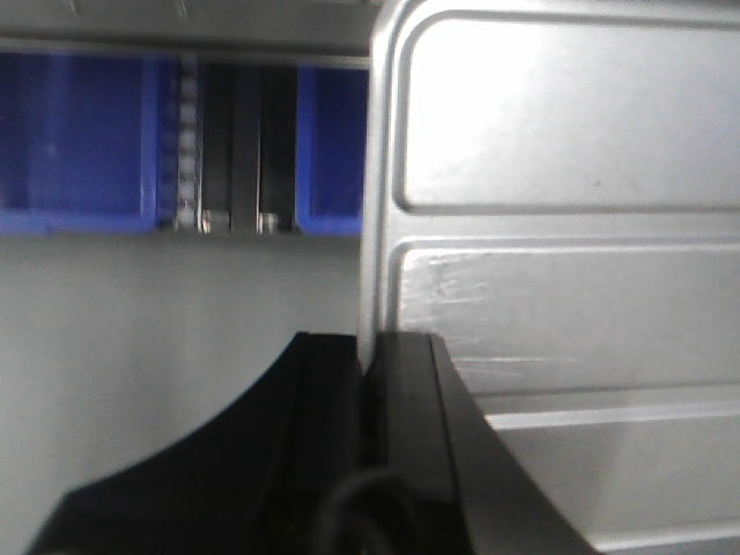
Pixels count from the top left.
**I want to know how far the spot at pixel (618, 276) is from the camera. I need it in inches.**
Approximately 5.4 inches.

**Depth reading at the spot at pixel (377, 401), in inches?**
I'd estimate 3.6 inches.

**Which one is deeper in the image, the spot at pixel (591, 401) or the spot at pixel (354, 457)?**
The spot at pixel (591, 401) is the more distant one.

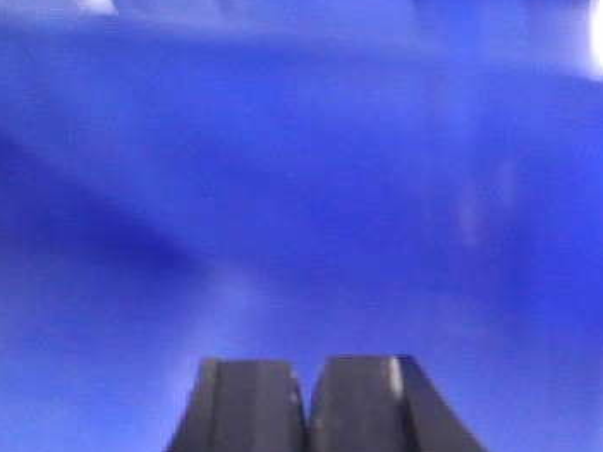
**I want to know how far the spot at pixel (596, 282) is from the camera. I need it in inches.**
Approximately 14.8 inches.

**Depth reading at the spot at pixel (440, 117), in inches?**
I'd estimate 13.0 inches.

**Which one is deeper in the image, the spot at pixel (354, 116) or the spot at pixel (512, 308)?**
The spot at pixel (512, 308) is the more distant one.

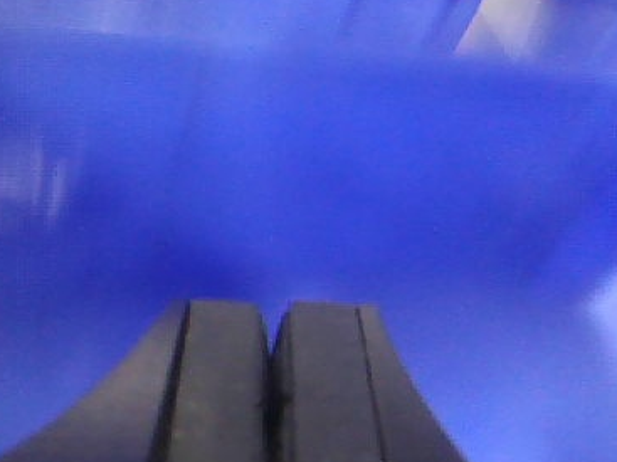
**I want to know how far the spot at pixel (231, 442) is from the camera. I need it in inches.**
Approximately 3.6 inches.

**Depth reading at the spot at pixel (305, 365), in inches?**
I'd estimate 4.1 inches.

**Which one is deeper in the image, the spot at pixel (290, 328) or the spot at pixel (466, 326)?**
The spot at pixel (466, 326) is the more distant one.

